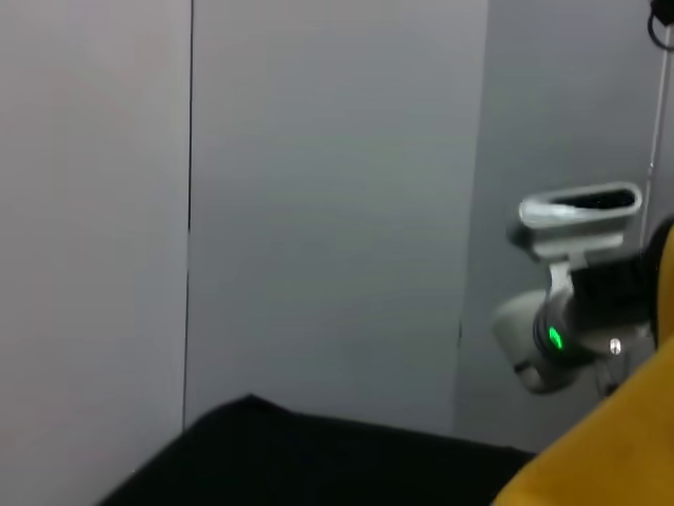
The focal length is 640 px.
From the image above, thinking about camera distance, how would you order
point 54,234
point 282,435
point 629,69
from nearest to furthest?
point 54,234, point 282,435, point 629,69

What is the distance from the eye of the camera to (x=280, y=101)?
0.850m

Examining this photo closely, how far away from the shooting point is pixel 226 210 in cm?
87.9

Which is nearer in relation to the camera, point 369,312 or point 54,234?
point 54,234

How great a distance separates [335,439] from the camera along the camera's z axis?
2.689 feet

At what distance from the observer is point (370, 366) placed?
2.922 ft

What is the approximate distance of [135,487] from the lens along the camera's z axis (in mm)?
689

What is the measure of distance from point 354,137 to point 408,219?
0.130 m

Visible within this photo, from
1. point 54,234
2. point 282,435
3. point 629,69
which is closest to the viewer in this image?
point 54,234

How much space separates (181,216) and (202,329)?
6.43 inches

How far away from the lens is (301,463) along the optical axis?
2.479 ft

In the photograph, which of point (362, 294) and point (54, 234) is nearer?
point (54, 234)

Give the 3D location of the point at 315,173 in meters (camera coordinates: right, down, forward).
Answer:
(-0.020, -0.112, 0.859)

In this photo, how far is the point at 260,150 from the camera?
0.862m

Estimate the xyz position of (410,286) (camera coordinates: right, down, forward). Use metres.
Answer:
(0.108, 0.040, 0.868)

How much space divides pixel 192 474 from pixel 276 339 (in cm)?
23.4

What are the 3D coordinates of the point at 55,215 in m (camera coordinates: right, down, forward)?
(-0.268, -0.040, 0.632)

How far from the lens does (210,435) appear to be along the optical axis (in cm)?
81.1

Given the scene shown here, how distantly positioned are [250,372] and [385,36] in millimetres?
491

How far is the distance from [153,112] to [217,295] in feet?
0.865

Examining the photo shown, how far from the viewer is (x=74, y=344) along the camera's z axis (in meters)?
0.683

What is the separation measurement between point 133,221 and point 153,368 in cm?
20.5

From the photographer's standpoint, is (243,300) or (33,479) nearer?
(33,479)
